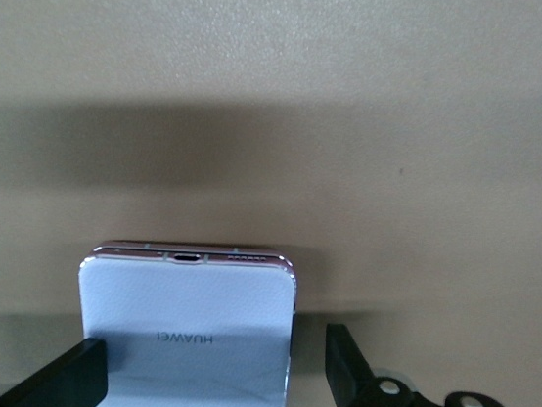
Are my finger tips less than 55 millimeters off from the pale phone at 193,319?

Yes

